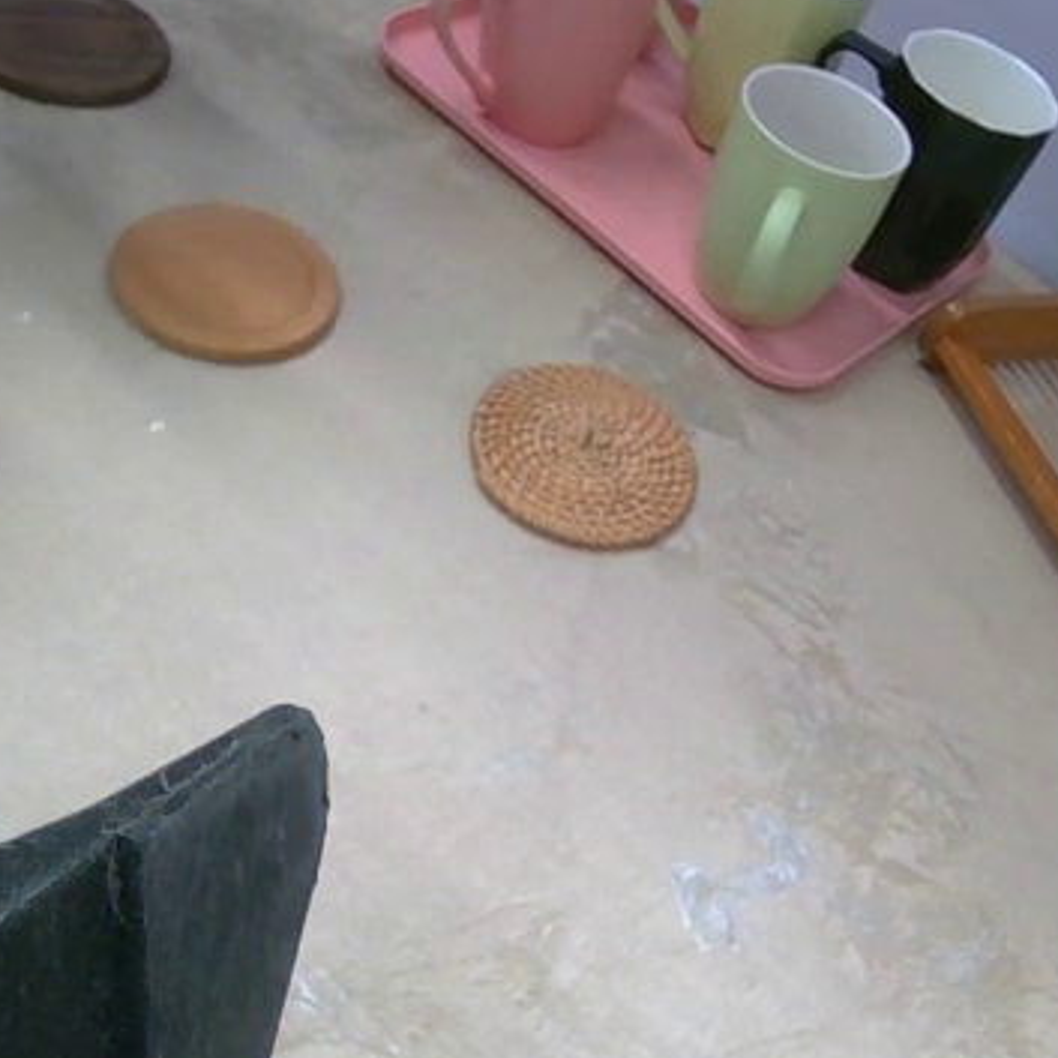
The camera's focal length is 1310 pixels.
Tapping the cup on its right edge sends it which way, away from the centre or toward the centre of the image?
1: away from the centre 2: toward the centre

2

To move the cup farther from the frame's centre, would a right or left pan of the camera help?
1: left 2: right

1

